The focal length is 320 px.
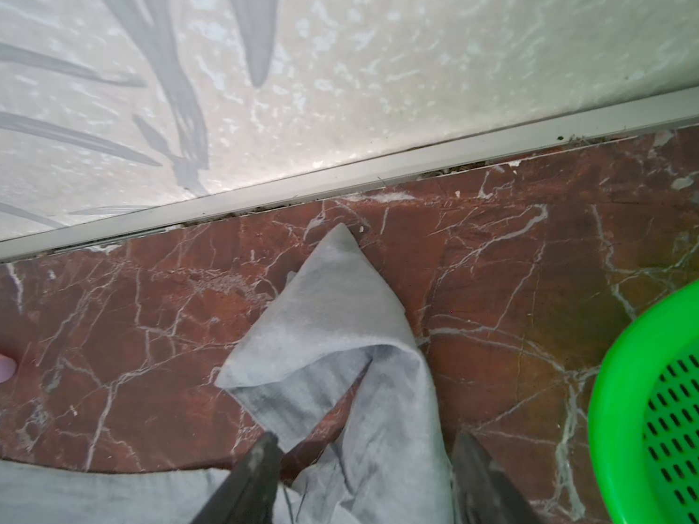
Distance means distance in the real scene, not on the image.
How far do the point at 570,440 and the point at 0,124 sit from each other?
431 mm

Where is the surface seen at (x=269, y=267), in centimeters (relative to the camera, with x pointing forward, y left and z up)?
(28.5, 7.1, -0.5)

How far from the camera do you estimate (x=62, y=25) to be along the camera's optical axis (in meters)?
0.164

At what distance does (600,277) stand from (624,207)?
4.8 centimetres

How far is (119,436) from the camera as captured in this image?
0.307 m

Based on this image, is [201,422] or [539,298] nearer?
[539,298]

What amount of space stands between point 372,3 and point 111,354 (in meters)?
0.363

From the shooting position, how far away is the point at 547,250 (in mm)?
219

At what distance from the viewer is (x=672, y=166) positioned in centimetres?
20.3

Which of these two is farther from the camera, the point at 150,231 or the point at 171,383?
the point at 150,231

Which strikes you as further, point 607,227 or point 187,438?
point 187,438

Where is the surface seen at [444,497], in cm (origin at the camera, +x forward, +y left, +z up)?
(16.4, -5.0, -11.6)

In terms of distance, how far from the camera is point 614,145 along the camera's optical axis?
0.707ft

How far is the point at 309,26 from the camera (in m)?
0.171

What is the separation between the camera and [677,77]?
219 millimetres

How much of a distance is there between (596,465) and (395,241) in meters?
0.172

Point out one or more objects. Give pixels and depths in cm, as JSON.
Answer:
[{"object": "sleeve", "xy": [337, 324], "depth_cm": 18.8}]

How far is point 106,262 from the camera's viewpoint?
0.345 meters
